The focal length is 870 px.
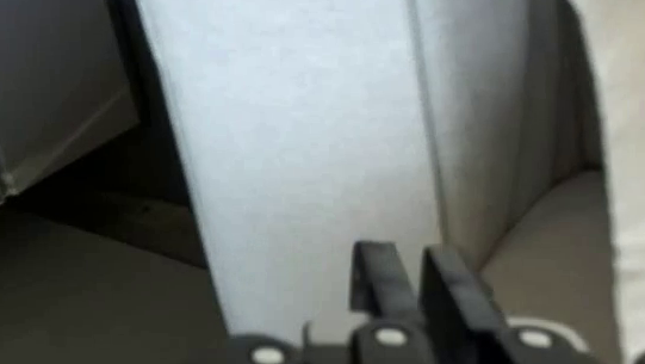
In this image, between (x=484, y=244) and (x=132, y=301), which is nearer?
(x=484, y=244)

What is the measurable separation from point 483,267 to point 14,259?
0.85m

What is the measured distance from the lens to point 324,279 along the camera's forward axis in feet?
1.91

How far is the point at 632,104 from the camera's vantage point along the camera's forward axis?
34.7 centimetres

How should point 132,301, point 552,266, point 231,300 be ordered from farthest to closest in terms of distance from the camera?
point 132,301, point 231,300, point 552,266

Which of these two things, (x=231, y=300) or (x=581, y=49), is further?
(x=231, y=300)

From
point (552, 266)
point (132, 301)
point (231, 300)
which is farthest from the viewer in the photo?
point (132, 301)

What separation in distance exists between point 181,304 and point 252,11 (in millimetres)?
586

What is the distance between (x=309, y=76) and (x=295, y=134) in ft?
0.14

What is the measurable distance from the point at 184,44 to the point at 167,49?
19 mm

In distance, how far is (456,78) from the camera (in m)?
0.47

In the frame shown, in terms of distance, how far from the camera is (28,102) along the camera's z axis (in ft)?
3.70

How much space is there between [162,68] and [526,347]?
1.625 ft

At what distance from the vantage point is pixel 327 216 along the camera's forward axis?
0.55m

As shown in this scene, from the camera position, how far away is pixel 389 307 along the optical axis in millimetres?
141

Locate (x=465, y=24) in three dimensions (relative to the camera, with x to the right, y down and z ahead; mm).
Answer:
(71, -80, 459)

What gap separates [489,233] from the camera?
504 mm

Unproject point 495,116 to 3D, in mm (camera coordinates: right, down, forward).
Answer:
(92, -35, 485)

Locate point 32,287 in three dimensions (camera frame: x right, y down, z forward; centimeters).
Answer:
(-38.2, 13.8, 111.6)

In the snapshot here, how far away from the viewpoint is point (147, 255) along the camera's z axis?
1.13 meters

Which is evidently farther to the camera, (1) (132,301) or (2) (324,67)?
(1) (132,301)

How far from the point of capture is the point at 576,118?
0.54 meters
